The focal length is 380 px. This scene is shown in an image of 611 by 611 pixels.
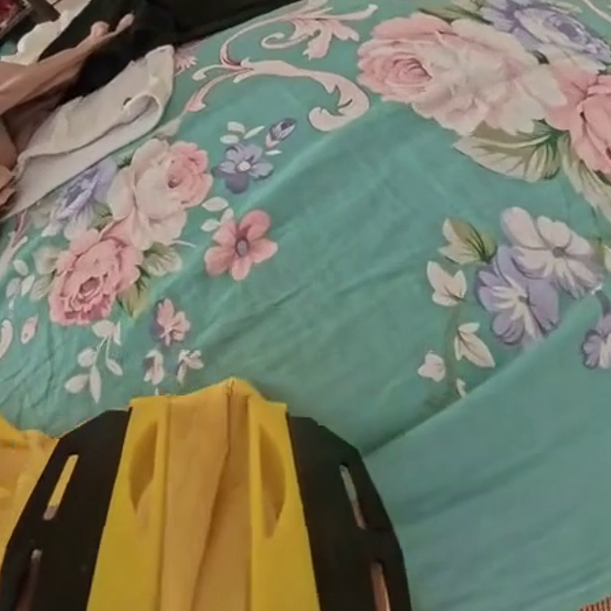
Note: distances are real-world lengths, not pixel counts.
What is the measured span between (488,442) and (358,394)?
64 mm

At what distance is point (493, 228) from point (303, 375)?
131 mm

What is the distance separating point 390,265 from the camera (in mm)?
207

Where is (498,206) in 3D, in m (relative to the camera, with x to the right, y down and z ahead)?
(0.109, -0.059, 0.211)

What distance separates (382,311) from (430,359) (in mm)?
33

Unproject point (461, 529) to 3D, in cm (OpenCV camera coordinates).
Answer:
(7.3, 8.9, 14.4)

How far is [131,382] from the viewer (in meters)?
0.21

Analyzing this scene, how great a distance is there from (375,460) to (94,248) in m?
0.24

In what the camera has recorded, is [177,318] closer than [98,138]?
Yes

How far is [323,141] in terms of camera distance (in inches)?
9.83

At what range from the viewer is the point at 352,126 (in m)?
0.25

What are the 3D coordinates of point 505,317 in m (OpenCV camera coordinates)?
(0.099, 0.001, 0.185)

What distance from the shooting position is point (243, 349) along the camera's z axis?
20.4cm

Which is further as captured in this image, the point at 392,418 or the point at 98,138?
the point at 98,138

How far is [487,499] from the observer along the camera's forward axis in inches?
5.78

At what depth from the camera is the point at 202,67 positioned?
13.09 inches

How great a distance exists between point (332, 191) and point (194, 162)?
107mm

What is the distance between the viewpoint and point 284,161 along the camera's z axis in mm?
250

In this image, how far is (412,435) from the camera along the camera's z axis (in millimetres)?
164

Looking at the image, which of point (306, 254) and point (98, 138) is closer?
point (306, 254)

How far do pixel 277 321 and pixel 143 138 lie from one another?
0.21 meters
